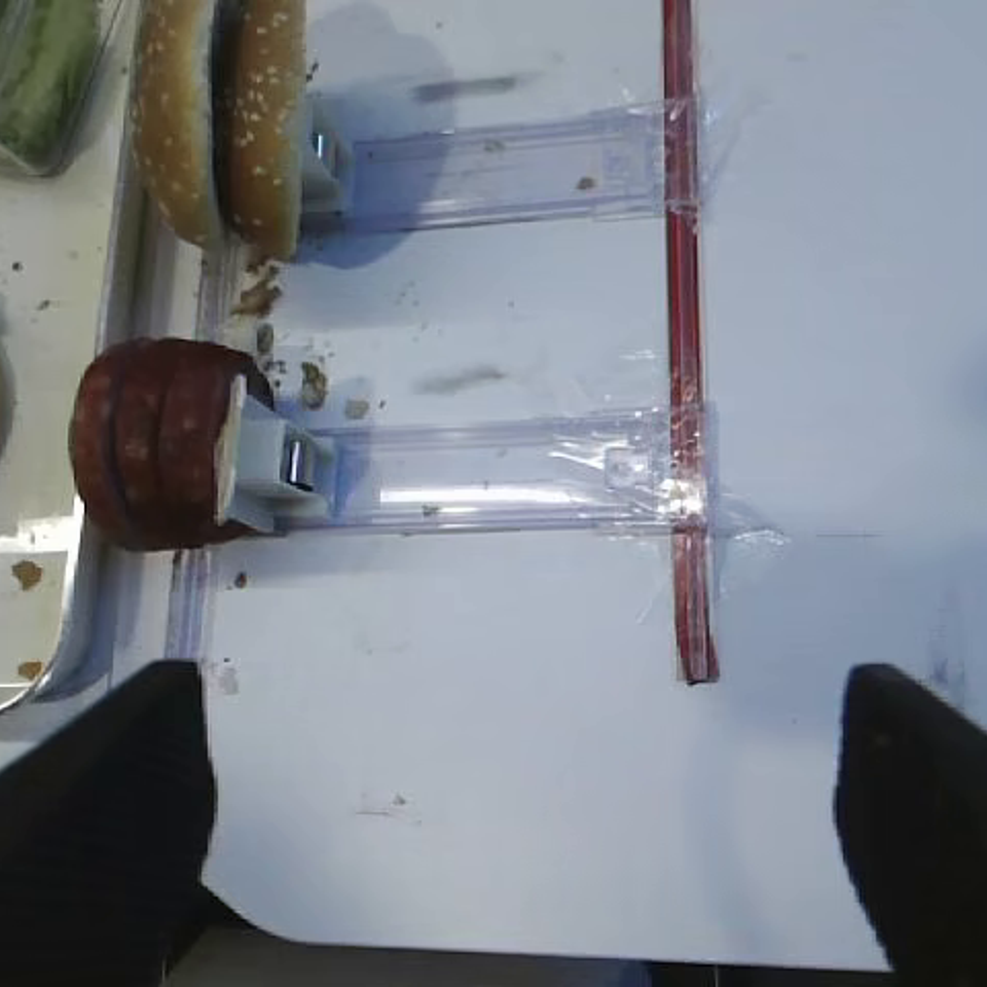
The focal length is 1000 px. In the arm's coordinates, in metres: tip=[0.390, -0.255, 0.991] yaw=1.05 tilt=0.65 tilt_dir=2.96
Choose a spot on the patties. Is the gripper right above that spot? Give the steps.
Patties: pixel (153, 441)
Where the gripper would land: (673, 718)
Gap right in the image ≈ -0.141 m
Gap up in the image ≈ 0.076 m
Image right, in the arm's axes = (cos(yaw), sin(yaw)) = (cos(1.05), sin(1.05)) = (0.498, 0.867)
Image up, in the arm's axes = (-sin(yaw), cos(yaw)) = (-0.867, 0.498)
Move = gap right × image right + gap up × image up = -0.141 × (0.498, 0.867) + 0.076 × (-0.867, 0.498) = (-0.136, -0.084) m
Goal = tip + move = (0.390, -0.255) + (-0.136, -0.084) = (0.254, -0.339) m
Distance to move = √((-0.136)² + (-0.084)²) = 0.160 m
Lined up (within 0.02 m)? 0.160 ≥ 0.02, so no
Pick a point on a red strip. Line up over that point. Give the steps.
Red strip: pixel (683, 309)
Where the gripper would land: (673, 718)
Gap right in the image ≈ 0.006 m
Gap up in the image ≈ 0.129 m
Image right, in the arm's axes = (cos(yaw), sin(yaw)) = (cos(1.05), sin(1.05)) = (0.498, 0.867)
Image up, in the arm's axes = (-sin(yaw), cos(yaw)) = (-0.867, 0.498)
Move = gap right × image right + gap up × image up = 0.006 × (0.498, 0.867) + 0.129 × (-0.867, 0.498) = (-0.109, 0.069) m
Goal = tip + move = (0.390, -0.255) + (-0.109, 0.069) = (0.281, -0.186) m
Distance to move = √((-0.109)² + 0.069²) = 0.129 m
Lined up to begin with (within 0.02 m)? 0.129 ≥ 0.02, so no
